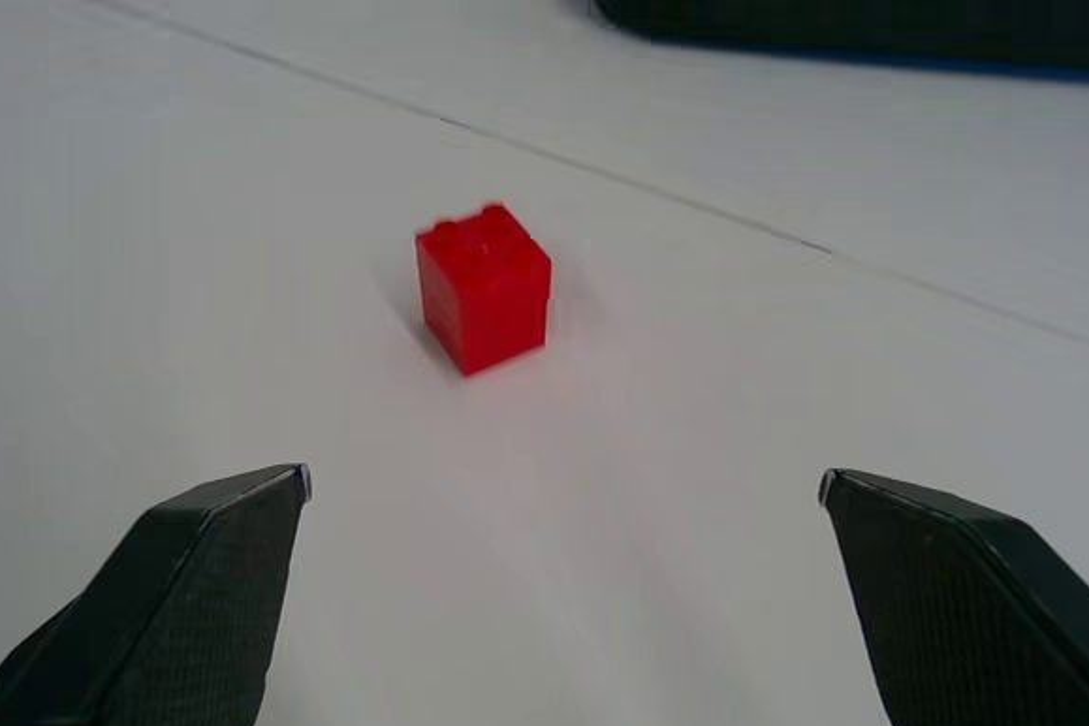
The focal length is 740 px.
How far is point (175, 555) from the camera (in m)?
0.07
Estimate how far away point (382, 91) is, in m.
0.34
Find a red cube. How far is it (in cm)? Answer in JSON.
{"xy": [482, 286], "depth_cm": 22.1}
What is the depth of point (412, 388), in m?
0.25
